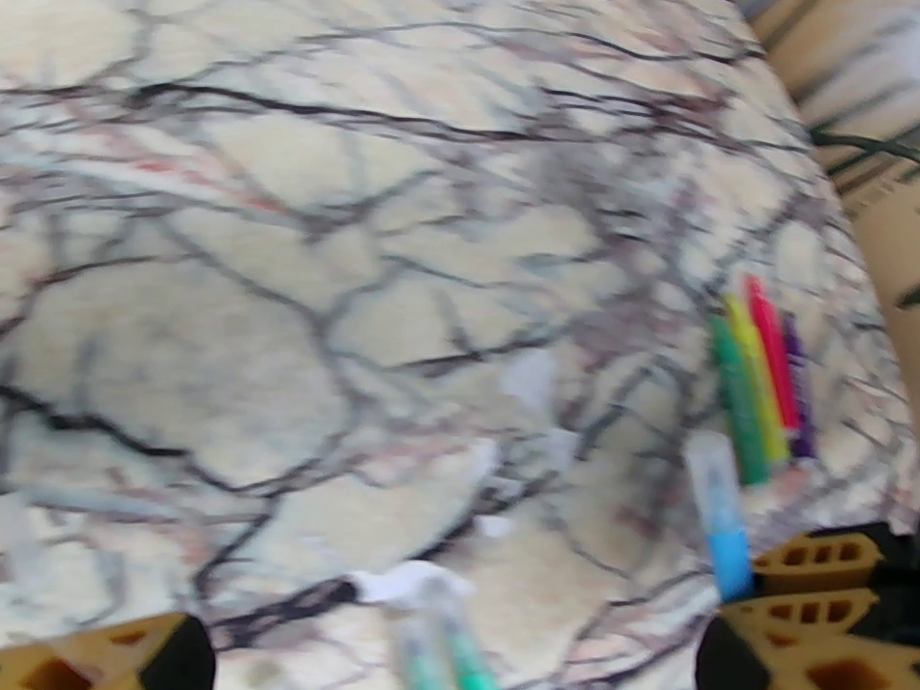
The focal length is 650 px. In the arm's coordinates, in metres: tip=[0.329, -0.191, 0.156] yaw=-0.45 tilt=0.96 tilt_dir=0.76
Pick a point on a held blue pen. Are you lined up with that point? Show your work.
Held blue pen: at (720, 508)
Spot straight below the gripper: (241, 602)
Gap right in the image ≈ 0.141 m
Gap up in the image ≈ 0.029 m
Image right, in the arm's axes = (cos(yaw), sin(yaw)) = (cos(-0.45), sin(-0.45)) = (0.900, -0.435)
Image up, in the arm's axes = (-sin(yaw), cos(yaw)) = (0.435, 0.900)
Move = gap right × image right + gap up × image up = 0.141 × (0.900, -0.435) + 0.029 × (0.435, 0.900) = (0.140, -0.035) m
Target = tip + move = (0.329, -0.191) + (0.140, -0.035) = (0.469, -0.226) m
Length of the move = √(0.140² + (-0.035)²) = 0.144 m
Lined up (within 0.02 m)? 0.144 ≥ 0.02, so no
